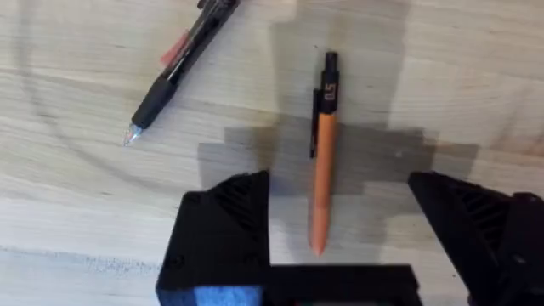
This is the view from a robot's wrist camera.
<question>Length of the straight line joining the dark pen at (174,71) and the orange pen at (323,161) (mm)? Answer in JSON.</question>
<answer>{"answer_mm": 101}</answer>
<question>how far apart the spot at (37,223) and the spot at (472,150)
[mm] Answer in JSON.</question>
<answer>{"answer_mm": 302}</answer>
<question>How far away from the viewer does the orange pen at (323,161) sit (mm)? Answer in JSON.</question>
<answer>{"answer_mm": 194}</answer>
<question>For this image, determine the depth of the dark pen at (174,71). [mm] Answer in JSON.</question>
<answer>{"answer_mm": 164}</answer>
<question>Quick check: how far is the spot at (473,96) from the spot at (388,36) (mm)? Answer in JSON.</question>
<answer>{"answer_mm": 65}</answer>
